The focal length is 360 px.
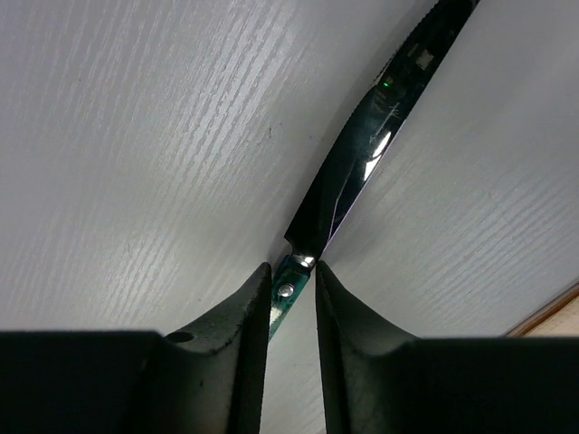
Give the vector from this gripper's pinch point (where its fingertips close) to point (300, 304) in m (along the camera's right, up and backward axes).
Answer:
(0.004, -0.020, -0.011)

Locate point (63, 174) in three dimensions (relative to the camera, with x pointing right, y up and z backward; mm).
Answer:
(-90, 17, -136)

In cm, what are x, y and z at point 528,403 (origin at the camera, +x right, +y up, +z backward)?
(2.0, -1.6, -3.0)

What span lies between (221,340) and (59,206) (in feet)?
0.376

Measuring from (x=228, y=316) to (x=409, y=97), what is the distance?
0.086m

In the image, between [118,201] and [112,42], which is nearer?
[112,42]

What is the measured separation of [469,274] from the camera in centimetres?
14.6

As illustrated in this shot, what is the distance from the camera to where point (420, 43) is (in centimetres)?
10.5

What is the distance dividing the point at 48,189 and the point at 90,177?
0.020 m

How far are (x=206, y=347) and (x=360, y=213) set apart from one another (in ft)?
0.292

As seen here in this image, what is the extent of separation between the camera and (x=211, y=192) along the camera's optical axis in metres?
0.136

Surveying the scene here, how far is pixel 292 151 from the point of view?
126 mm

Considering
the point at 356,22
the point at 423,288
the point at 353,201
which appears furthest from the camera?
the point at 423,288

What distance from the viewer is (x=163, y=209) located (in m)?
0.141

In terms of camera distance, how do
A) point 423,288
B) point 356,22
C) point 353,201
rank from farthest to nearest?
point 423,288
point 353,201
point 356,22

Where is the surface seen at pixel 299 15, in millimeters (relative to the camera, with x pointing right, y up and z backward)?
(2, 61, -106)

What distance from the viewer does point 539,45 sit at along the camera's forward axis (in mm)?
105

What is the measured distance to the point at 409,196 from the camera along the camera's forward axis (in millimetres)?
131

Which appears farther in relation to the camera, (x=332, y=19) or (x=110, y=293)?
(x=110, y=293)

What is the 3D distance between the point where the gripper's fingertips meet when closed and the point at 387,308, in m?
0.049

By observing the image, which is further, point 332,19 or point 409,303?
point 409,303

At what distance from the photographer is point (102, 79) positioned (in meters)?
0.118

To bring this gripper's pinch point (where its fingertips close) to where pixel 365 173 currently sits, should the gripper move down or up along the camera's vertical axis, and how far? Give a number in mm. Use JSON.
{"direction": "up", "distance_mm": 35}

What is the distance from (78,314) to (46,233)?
0.046 m

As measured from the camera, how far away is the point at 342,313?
0.088 m

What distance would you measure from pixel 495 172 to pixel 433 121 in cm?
3.0

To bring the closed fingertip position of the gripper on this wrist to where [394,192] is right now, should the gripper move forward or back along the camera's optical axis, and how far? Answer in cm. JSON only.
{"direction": "back", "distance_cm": 1.8}
